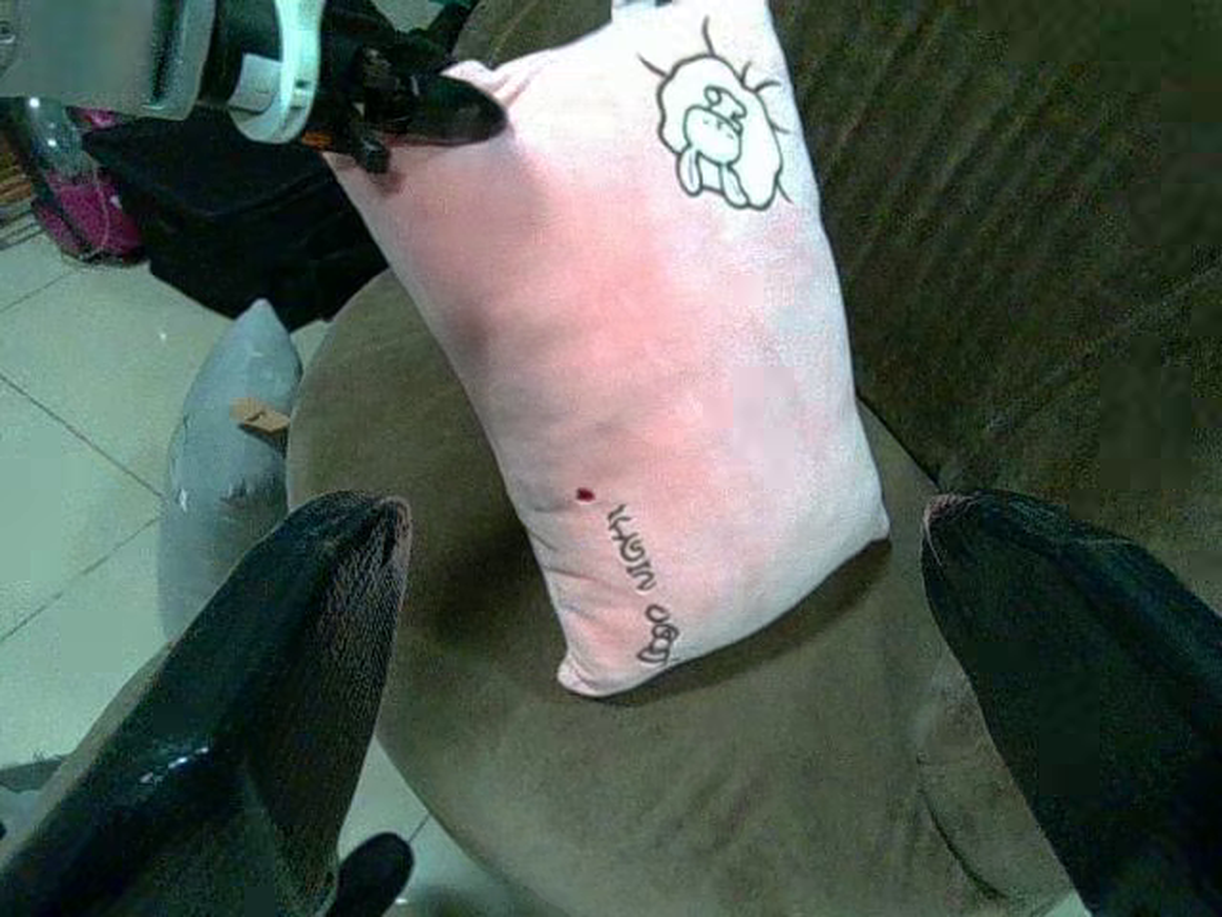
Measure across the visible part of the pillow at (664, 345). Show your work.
Actual span: about 35.8 cm
Edge pixels: (537, 53), (781, 613)
Apparent span = sqrt((781 - 537)^2 + (613 - 53)^2) = 611 px
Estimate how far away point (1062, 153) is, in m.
0.527
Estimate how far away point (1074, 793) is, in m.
0.076
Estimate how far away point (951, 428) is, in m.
0.619
